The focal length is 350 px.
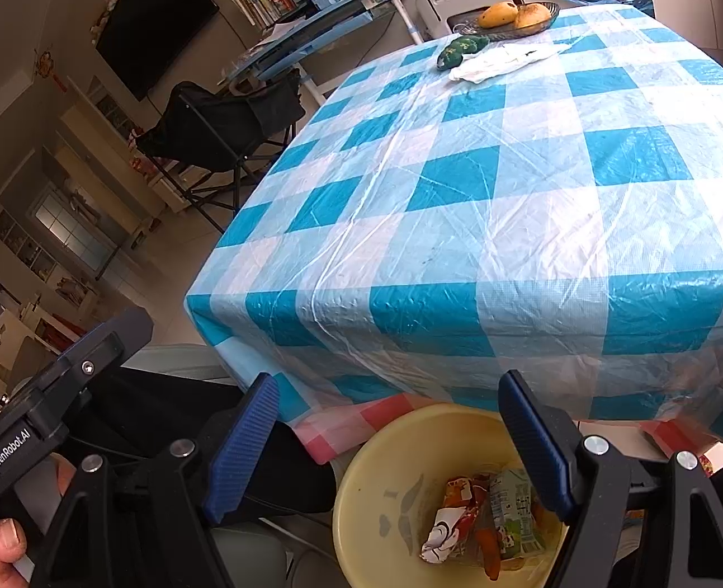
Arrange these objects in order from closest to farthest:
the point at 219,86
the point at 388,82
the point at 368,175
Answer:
the point at 368,175, the point at 388,82, the point at 219,86

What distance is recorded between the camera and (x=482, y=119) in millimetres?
219

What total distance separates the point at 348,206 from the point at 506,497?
1.250 feet

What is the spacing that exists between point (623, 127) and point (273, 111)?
44.47 inches

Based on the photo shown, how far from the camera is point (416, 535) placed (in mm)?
349

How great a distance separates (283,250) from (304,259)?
0.03m

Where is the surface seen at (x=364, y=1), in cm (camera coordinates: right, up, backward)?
(-1.4, 92.8, -80.6)

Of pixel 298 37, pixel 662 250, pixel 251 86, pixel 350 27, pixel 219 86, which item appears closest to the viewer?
pixel 662 250

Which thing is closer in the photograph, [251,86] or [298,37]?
[298,37]

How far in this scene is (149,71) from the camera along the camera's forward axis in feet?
5.60

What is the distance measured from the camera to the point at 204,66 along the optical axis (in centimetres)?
165.5

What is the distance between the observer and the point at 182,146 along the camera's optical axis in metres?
1.04

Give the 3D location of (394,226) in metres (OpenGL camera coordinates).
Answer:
(0.019, 0.038, -0.193)

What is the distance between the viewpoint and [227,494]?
0.07 meters

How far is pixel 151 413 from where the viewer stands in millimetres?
270

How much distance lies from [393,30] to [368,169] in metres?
1.41

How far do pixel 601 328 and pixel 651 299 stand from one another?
0.03 metres

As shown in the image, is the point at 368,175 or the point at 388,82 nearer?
the point at 368,175

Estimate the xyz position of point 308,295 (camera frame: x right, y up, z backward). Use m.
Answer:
(-0.030, -0.001, -0.196)

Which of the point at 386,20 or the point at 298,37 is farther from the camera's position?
the point at 386,20

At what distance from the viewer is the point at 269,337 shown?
253 millimetres

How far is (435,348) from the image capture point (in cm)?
17.5

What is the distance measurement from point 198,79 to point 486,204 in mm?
2378
